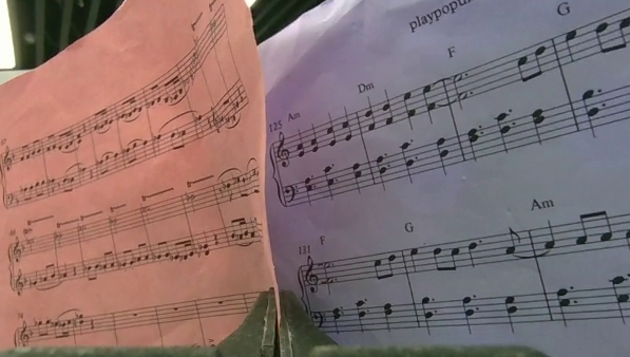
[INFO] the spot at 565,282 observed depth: 101 millimetres.
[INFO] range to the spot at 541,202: 105 millimetres.
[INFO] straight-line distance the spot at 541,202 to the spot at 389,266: 43 millimetres.
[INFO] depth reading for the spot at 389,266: 128 millimetres.
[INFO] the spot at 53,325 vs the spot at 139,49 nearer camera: The spot at 139,49.
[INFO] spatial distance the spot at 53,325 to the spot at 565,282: 195 millimetres.
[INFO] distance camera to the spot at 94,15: 2521 millimetres.
